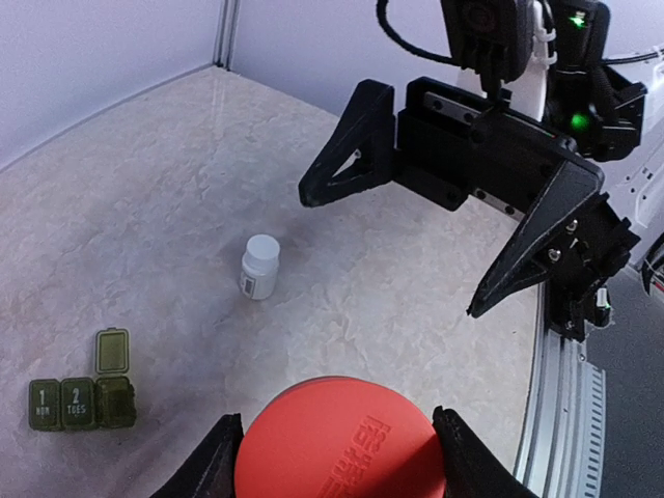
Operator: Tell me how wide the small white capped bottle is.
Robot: approximately 3.1 cm
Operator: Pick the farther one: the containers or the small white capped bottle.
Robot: the small white capped bottle
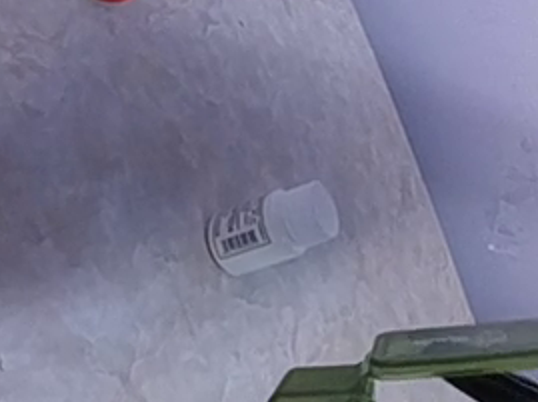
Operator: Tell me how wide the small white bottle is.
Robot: approximately 3.3 cm
